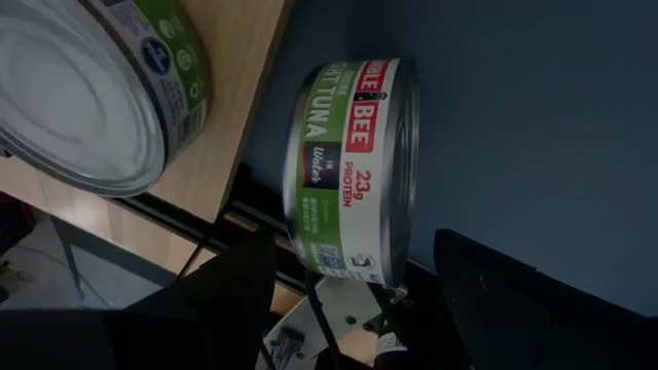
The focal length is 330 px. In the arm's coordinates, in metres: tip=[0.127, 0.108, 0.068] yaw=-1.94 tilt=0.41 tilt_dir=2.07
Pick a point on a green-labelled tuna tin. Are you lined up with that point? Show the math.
Green-labelled tuna tin: pixel (350, 163)
Going straight down, the gripper lands at: (362, 246)
Offset right in the picture ≈ -0.006 m
Offset up in the picture ≈ 0.029 m
Picture right, in the arm's axes = (cos(yaw), sin(yaw)) = (cos(-1.94), sin(-1.94)) = (-0.361, -0.933)
Picture up, in the arm's axes = (-sin(yaw), cos(yaw)) = (0.933, -0.361)
Move = offset right · picture right + offset up · picture up = -0.006 · (-0.361, -0.933) + 0.029 · (0.933, -0.361) = (0.029, -0.005) m
Target = tip + move = (0.127, 0.108) + (0.029, -0.005) = (0.156, 0.103) m
Length of the move = √(0.029² + (-0.005)²) = 0.029 m
Lined up (within 0.02 m)? 0.029 ≥ 0.02, so no
